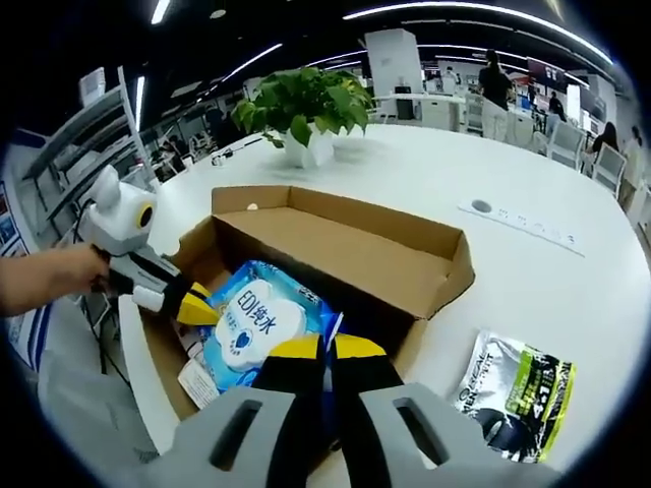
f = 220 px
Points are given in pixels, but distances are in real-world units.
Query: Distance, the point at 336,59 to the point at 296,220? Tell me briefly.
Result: Roughly 6499 mm in a straight line.
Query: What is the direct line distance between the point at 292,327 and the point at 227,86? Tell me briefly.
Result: Estimated: 6950 mm.
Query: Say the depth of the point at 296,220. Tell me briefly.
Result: It's about 303 mm away.
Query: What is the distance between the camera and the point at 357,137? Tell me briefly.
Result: About 754 mm from the camera.
